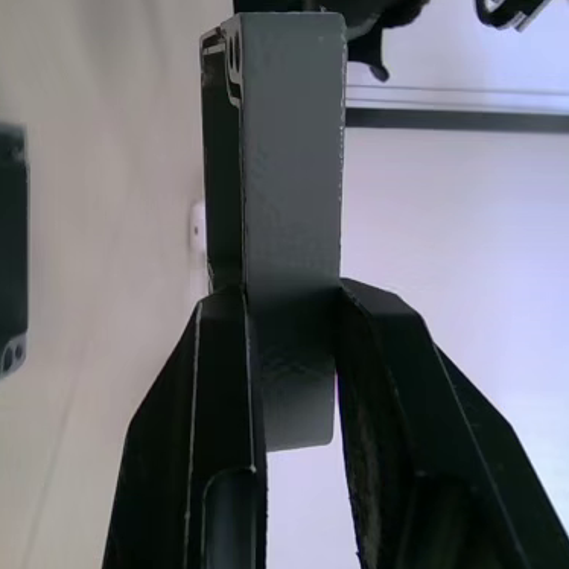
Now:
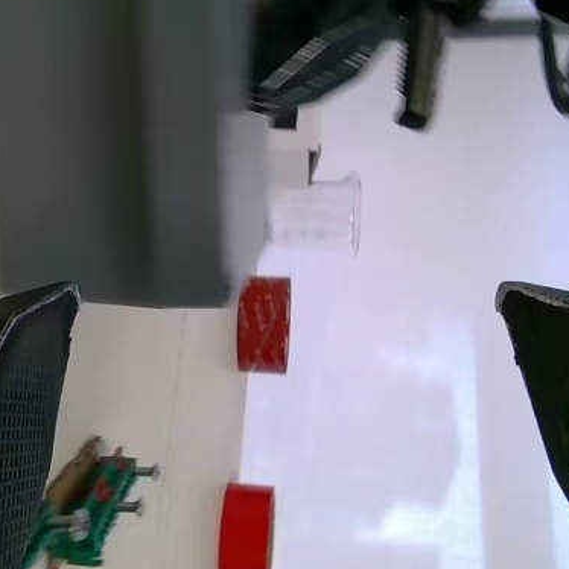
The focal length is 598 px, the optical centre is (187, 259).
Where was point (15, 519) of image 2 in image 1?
on the gripper
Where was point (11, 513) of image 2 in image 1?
on the gripper
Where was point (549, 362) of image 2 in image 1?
on the gripper
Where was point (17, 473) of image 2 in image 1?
on the gripper
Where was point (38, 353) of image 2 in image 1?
on the gripper
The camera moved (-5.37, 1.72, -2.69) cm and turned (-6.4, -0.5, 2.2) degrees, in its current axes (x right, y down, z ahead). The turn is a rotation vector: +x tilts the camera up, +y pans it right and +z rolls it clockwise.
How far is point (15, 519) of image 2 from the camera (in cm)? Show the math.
Same point in image 1: it moves with the camera, so can't triangulate
Estimated depth: about 7.3 cm
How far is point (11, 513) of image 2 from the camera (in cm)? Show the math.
Same point in image 1: it moves with the camera, so can't triangulate
Estimated depth: about 7.2 cm
